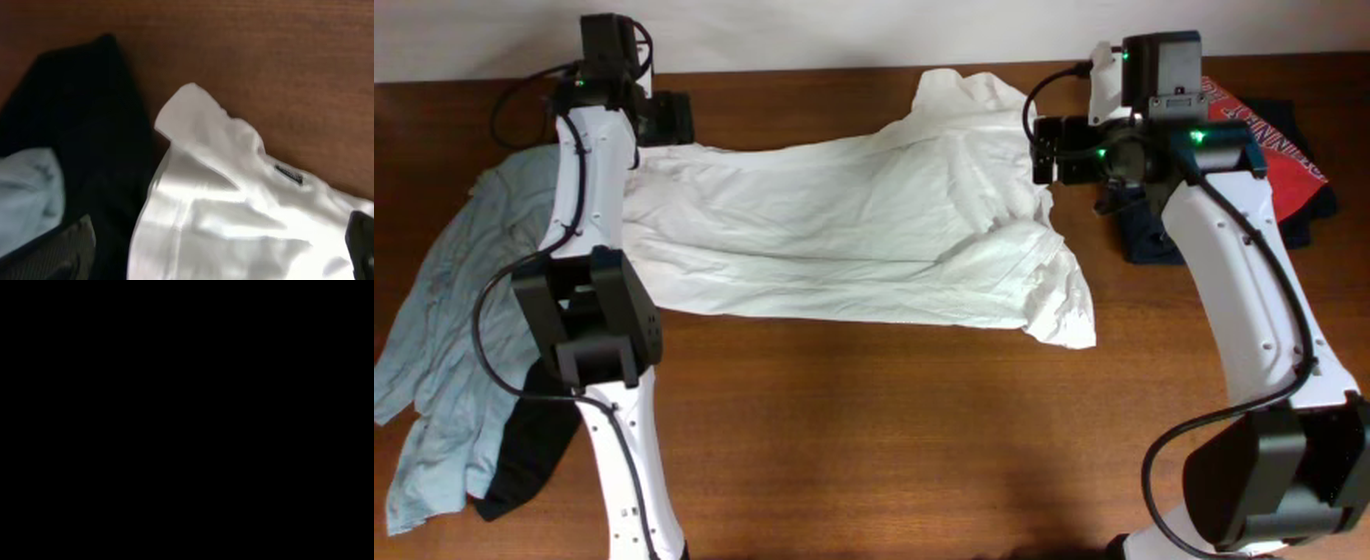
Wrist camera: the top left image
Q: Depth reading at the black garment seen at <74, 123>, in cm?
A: 16.1 cm.
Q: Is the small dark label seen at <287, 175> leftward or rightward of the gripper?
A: Right.
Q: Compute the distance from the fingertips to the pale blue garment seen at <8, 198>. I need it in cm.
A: 11.6 cm.
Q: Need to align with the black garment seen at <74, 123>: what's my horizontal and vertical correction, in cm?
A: 8.9 cm left, 0.6 cm up.
